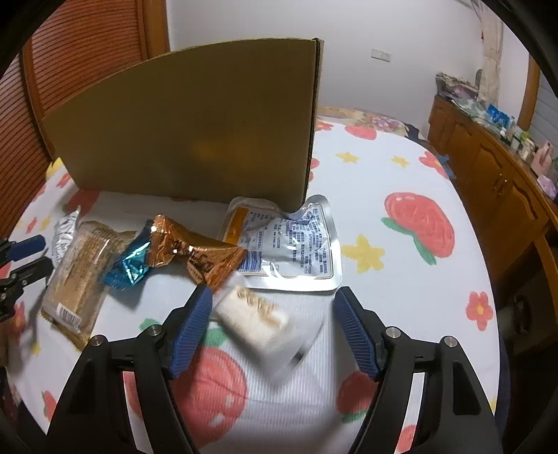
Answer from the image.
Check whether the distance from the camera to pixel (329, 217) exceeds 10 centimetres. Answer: Yes
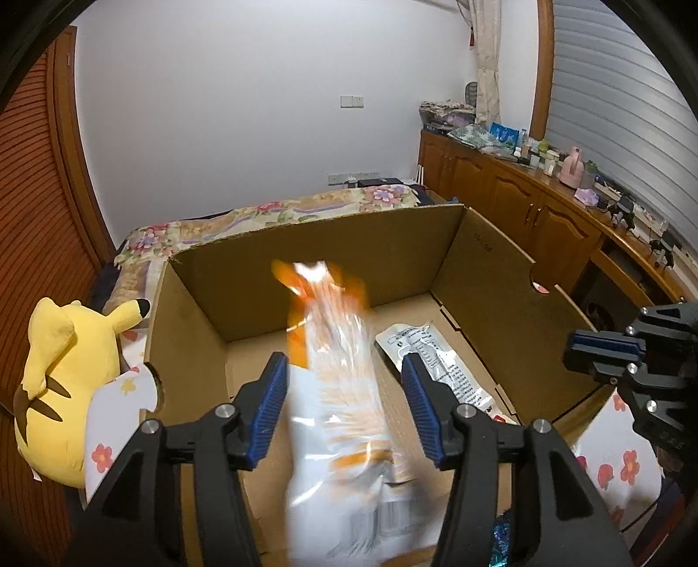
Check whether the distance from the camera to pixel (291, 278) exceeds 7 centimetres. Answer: Yes
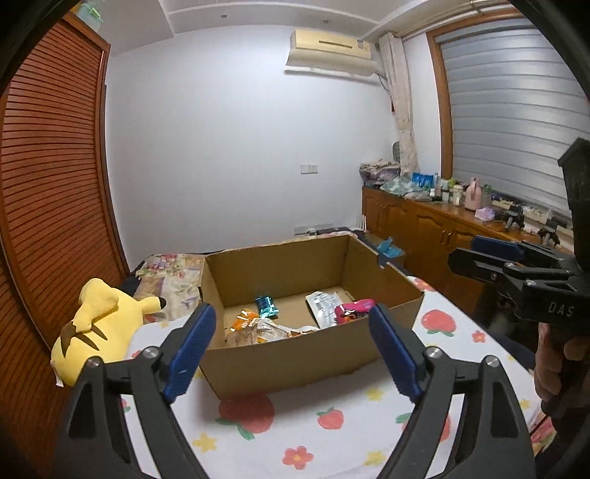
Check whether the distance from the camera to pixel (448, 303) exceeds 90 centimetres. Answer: No
